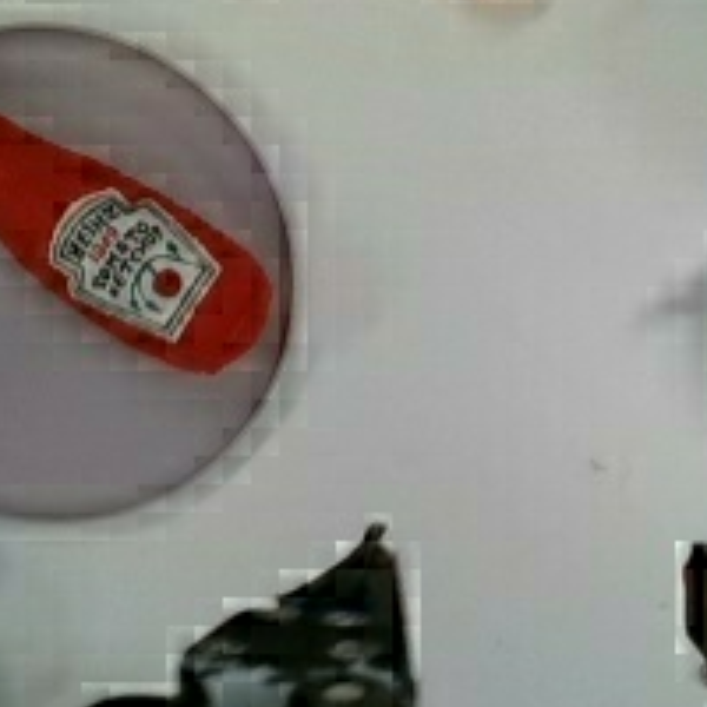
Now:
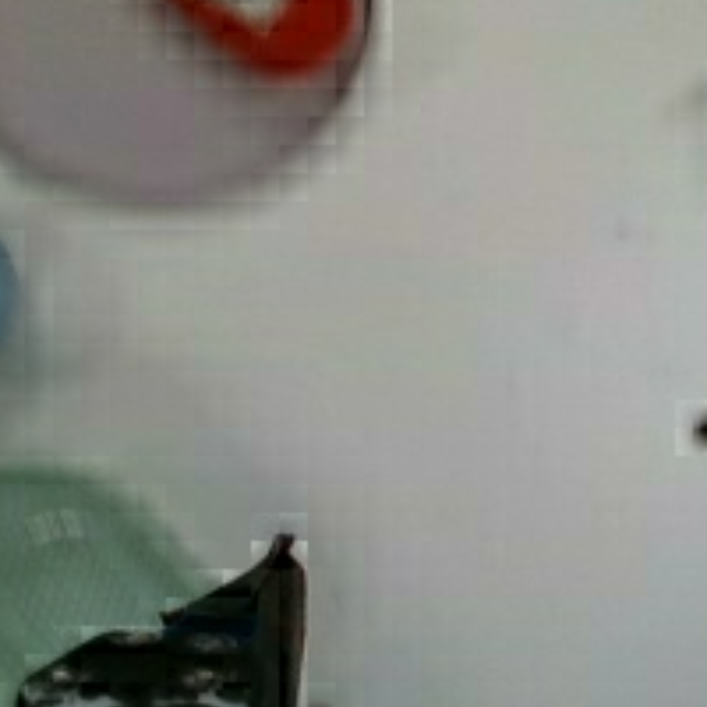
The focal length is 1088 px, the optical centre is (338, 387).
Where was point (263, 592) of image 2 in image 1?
on the gripper
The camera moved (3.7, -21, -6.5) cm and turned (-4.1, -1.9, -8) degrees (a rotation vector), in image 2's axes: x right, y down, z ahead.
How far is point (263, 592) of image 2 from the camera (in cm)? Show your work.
Same point in image 1: it moves with the camera, so can't triangulate
Depth by eye ≈ 13.9 cm
